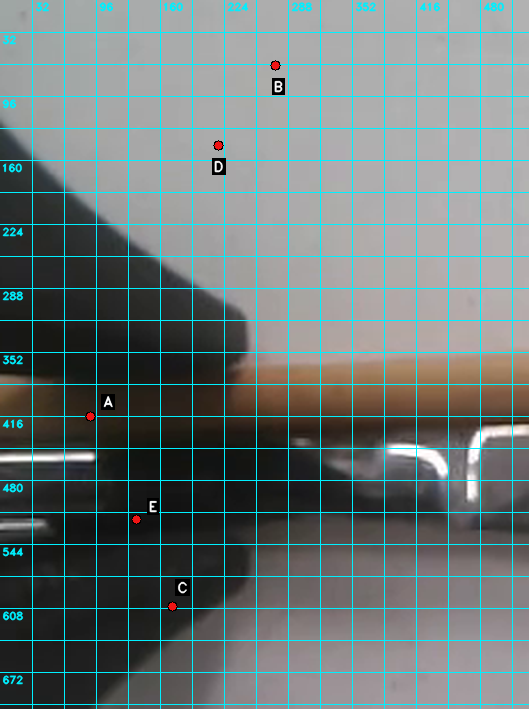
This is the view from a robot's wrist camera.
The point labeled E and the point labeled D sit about 4.2 centimetres from each other.
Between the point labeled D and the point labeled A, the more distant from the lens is the point labeled D.
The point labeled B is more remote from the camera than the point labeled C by 2.7 centimetres.
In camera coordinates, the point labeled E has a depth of 11.3 centimetres.
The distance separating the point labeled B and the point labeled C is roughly 6.0 centimetres.
